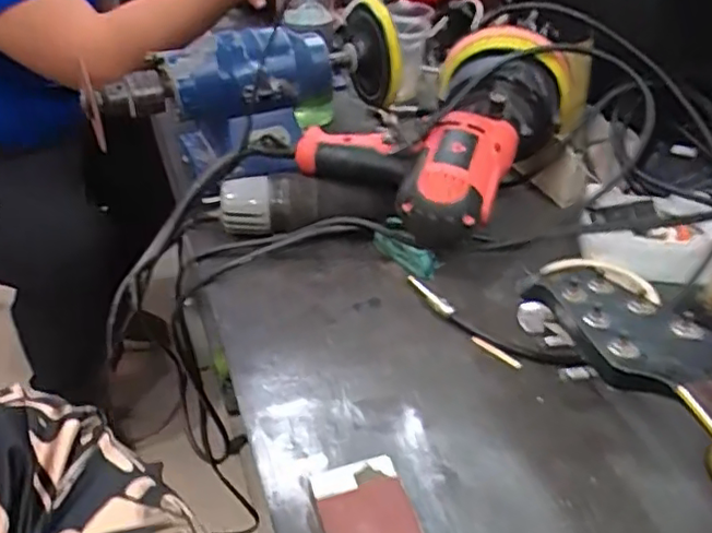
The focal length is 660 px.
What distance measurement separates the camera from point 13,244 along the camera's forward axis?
0.99 m

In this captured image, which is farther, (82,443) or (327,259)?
(327,259)

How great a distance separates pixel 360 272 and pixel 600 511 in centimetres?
27.1

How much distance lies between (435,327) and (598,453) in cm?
15.5

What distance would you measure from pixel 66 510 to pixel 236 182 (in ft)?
1.28

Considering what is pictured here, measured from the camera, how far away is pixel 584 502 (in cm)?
40.2

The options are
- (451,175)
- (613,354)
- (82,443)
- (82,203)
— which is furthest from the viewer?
(82,203)

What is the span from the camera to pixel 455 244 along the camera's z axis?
55.4cm

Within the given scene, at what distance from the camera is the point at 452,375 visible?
0.49 metres

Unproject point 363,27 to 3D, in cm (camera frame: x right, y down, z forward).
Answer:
(0.8, -27.1, 75.0)

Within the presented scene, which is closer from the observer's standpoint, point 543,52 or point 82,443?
point 82,443

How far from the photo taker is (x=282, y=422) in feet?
1.47

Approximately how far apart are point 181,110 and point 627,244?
1.446 feet

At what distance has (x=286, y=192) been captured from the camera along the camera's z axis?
1.966 feet

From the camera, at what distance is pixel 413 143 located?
1.869 feet

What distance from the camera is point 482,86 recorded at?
597 millimetres

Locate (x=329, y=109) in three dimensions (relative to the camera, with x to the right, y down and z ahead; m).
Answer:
(-0.034, -0.201, 0.848)

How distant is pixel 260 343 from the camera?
20.34 inches

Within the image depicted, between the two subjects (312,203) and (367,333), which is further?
(312,203)

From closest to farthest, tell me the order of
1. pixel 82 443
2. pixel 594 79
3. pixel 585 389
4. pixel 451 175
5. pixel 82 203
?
pixel 82 443 → pixel 585 389 → pixel 451 175 → pixel 594 79 → pixel 82 203

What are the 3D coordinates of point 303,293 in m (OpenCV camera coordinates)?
(-0.045, 0.023, 0.556)

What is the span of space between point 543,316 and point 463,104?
0.24 metres

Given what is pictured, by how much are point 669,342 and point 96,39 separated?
0.92m
